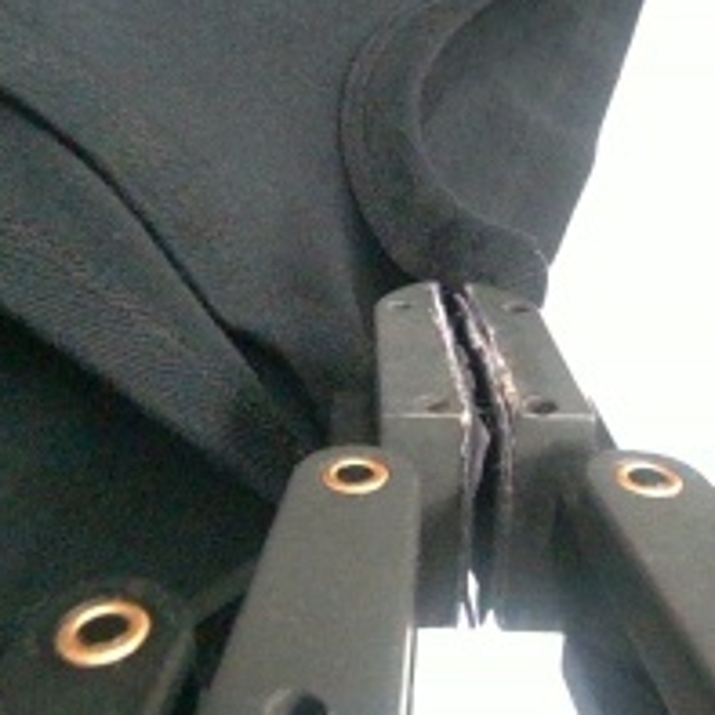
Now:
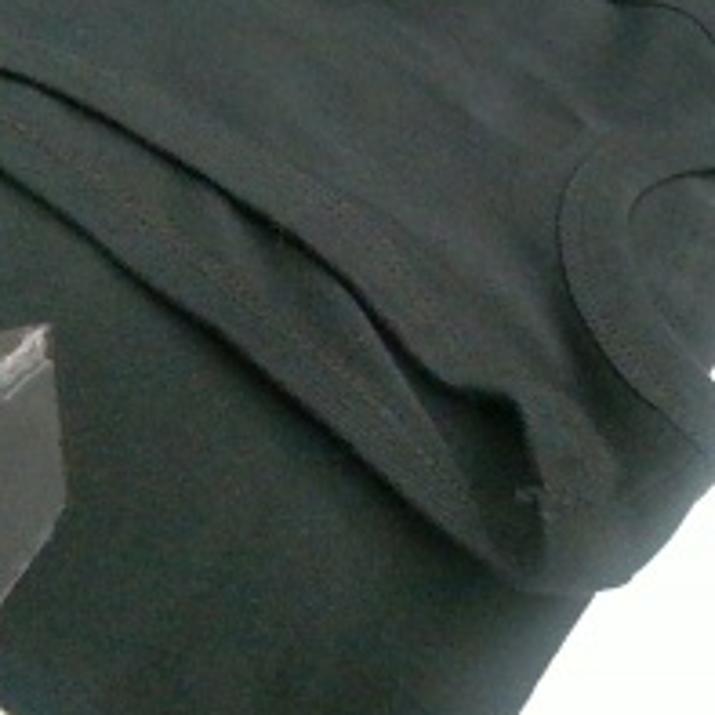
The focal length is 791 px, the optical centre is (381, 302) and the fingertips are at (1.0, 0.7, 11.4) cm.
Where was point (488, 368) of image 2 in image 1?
[268, 297]
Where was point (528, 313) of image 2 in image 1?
[314, 226]
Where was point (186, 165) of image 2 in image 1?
out of view
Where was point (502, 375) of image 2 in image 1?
[285, 306]
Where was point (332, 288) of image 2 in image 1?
[68, 164]
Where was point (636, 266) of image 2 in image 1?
[446, 185]
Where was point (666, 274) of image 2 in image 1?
[484, 205]
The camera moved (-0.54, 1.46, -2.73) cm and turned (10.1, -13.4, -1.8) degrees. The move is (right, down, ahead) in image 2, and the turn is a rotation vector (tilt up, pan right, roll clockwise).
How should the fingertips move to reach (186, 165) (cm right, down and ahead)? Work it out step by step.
Same point in image 1: out of view, so can't triangulate
Estimated depth ~ 18.3 cm
Right of the camera = (x - centre x) * depth / focal length = (186 - 381) * 18.3 / 791 = -4.5 cm
Down from the camera = (y - centre y) * depth / focal length = (165 - 302) * 18.3 / 791 = -3.2 cm
From the fingertips = (right, down, depth) - fingertips = (-4.5, -3.2, 18.3) - (1.0, 0.7, 11.4) = (-5.5, -3.9, 6.9) cm
Between the fingers? no
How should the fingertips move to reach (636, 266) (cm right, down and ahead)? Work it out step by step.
Same point in image 1: (446, 185)
Lens distortion: small
Without the rotation = (446, 185) rotated by (-10.1, 13.4, 1.8) degrees = (640, 329)
Disparity in y = 329 - 266 = 63 px
Pixels from centre = 329 - 302 = 27 px
Depth = (focal length * move down - pixels from centre * move ahead) / disparity = (791 * 1.46 - 27 * (-2.73)) / 63 = (1154.86 - (-73.71)) / 63 = 1228.57 / 63 = 19.5 cm
Right of the camera = (x - centre x) * depth / focal length = (636 - 381) * 19.5 / 791 = 6.3 cm
Down from the camera = (y - centre y) * depth / focal length = (266 - 302) * 19.5 / 791 = -0.9 cm
From the fingertips = (right, down, depth) - fingertips = (6.3, -0.9, 19.5) - (1.0, 0.7, 11.4) = (5.3, -1.6, 8.1) cm
Between the fingers? no
